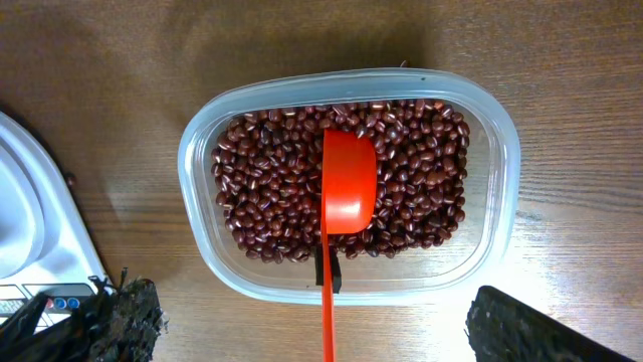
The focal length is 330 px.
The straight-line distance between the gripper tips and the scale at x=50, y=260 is 28.2 centimetres.
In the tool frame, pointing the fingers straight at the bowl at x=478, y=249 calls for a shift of 8.1 centimetres to the right and 3.0 centimetres down.
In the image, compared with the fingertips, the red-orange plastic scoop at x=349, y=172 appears higher.
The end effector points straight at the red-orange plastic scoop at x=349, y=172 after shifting 1.5 centimetres to the right and 0.6 centimetres up.
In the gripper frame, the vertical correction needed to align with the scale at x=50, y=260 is 10.0 centimetres down.
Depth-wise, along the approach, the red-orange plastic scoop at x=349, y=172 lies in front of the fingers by 8.0 centimetres.
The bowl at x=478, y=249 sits 16.5 centimetres from the camera.
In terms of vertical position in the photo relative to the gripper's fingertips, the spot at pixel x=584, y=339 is further down.
